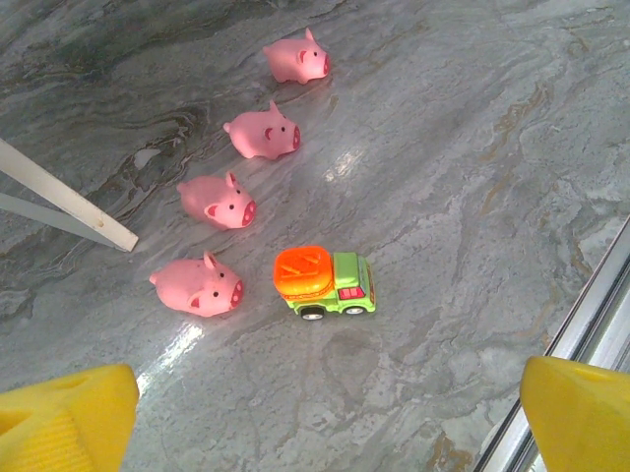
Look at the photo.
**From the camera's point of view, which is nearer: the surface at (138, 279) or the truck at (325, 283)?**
the truck at (325, 283)

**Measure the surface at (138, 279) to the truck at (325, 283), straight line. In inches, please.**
5.3 in

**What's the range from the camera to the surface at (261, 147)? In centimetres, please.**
25.9 cm

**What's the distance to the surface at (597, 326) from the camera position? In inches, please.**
7.3 in

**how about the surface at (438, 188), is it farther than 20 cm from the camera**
yep

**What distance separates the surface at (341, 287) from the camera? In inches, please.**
7.5 in

